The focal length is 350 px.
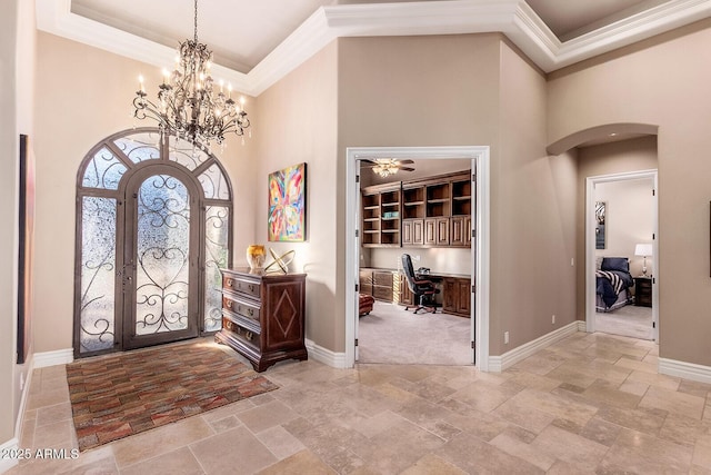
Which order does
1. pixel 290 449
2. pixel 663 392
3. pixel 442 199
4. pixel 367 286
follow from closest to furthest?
pixel 290 449 → pixel 663 392 → pixel 442 199 → pixel 367 286

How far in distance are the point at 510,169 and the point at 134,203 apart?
466 centimetres

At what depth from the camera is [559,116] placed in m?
4.66

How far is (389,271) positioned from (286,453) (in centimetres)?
610

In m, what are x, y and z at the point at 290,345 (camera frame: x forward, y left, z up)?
(4.09, 0.75, -1.25)

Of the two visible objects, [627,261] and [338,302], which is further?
[627,261]

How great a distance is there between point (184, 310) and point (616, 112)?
6087mm

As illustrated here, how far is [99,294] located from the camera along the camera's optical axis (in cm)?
436

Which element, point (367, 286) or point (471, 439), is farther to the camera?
point (367, 286)

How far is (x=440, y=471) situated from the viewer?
7.21 ft

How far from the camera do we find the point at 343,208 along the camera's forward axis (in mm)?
3992

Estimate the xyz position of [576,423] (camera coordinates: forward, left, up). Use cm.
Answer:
(279, -174, -146)

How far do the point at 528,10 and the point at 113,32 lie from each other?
475cm

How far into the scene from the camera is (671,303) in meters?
3.82

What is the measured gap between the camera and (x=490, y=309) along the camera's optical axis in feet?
12.7

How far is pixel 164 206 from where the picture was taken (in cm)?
482

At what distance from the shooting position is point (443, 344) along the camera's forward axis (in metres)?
4.90

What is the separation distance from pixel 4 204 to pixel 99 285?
245cm

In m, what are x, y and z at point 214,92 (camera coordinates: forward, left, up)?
(5.17, 2.05, 2.11)

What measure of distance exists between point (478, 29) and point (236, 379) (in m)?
4.47

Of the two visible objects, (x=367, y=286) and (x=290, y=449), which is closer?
(x=290, y=449)

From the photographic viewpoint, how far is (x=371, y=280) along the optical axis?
8.71 m

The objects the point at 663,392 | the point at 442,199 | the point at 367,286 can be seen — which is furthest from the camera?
the point at 367,286
